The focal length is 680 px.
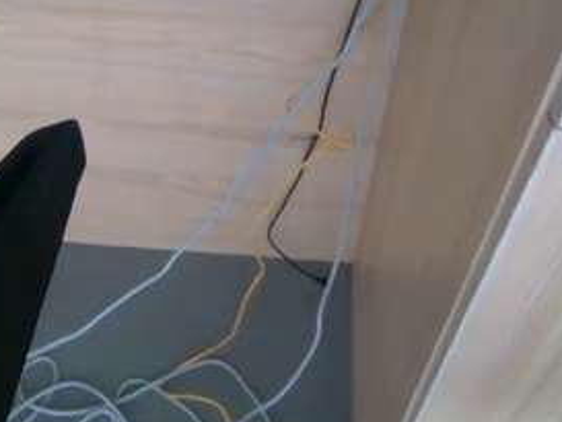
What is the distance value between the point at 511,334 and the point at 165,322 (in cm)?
77.4

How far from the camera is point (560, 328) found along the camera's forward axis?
0.495m

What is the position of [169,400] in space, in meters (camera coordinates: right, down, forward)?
(-0.171, 0.297, 1.108)

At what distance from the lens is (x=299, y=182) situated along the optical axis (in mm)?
1112

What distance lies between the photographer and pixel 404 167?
2.575 feet

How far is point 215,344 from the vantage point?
45.62 inches

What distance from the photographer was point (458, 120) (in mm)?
560

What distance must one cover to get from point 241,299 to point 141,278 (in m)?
0.185

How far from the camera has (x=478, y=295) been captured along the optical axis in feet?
1.558

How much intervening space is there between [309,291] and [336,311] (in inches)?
2.34

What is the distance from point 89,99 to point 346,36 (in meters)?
0.398

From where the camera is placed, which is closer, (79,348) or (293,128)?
(293,128)

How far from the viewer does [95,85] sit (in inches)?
39.49

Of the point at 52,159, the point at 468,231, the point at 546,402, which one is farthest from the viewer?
the point at 546,402

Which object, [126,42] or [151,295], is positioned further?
[151,295]

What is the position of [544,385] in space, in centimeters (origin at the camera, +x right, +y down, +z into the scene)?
(21.5, 14.2, 56.2)

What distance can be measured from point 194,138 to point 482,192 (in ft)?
2.158

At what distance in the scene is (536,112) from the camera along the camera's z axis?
38.2 centimetres

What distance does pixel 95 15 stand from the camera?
2.991 feet

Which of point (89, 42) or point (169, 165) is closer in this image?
point (89, 42)

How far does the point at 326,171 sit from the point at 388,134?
17.4 centimetres

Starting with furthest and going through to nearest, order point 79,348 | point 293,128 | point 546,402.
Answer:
point 79,348 → point 293,128 → point 546,402

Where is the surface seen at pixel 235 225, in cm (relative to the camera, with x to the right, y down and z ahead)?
(-7.5, 2.6, 120.7)
